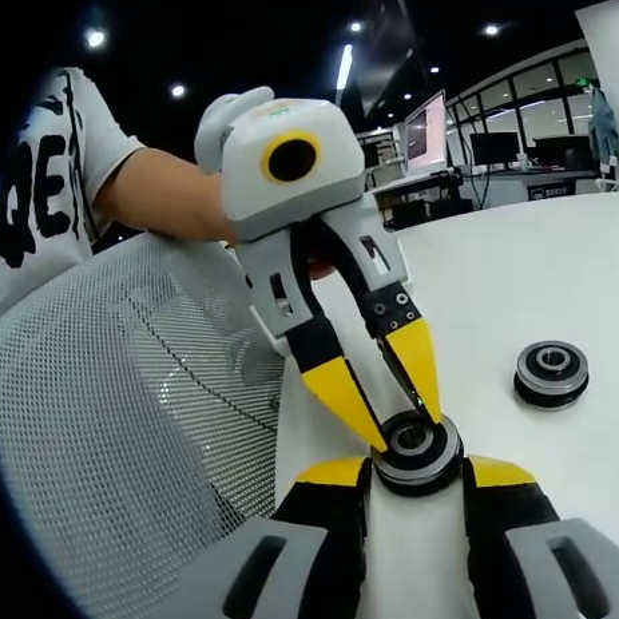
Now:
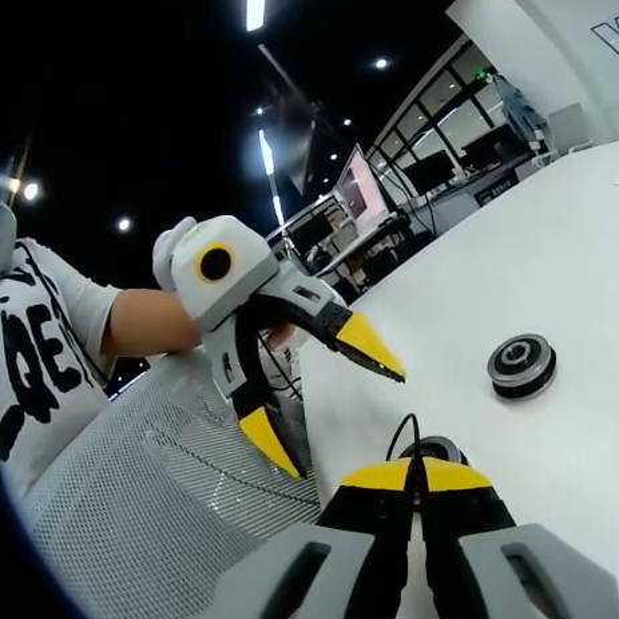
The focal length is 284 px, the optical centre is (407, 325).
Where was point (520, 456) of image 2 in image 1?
hidden
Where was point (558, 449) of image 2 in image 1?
[563, 477]
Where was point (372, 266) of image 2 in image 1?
[401, 211]
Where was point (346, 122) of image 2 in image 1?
[434, 69]
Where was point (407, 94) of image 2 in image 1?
[503, 68]
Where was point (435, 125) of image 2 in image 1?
[517, 107]
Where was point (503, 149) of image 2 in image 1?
[573, 157]
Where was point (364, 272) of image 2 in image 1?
[392, 213]
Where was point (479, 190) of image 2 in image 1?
[534, 184]
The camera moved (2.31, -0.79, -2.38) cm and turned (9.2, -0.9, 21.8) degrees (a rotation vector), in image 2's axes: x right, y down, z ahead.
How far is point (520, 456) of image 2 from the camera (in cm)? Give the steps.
In image 1: hidden, so can't triangulate
Estimated depth: about 12.6 cm
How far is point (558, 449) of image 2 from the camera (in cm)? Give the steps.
In image 1: (563, 477)
Lens distortion: too large to triangulate
Estimated depth: about 11.5 cm
